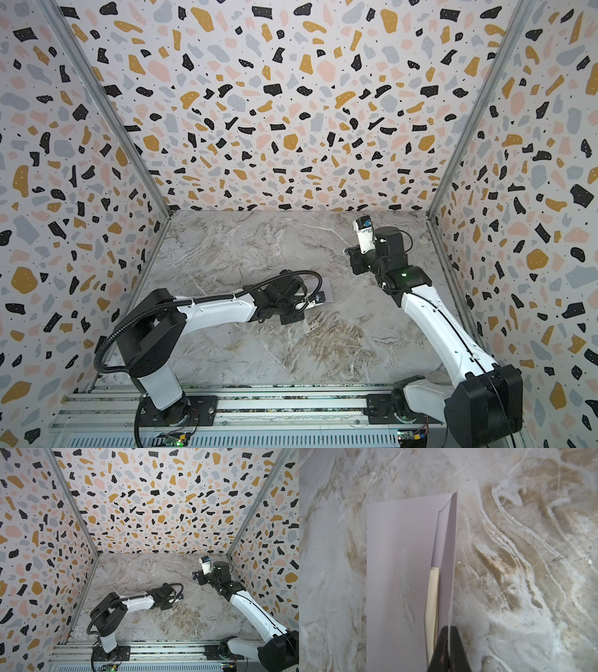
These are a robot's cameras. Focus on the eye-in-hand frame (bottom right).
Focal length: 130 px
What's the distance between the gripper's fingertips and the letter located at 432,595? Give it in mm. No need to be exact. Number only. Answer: 53
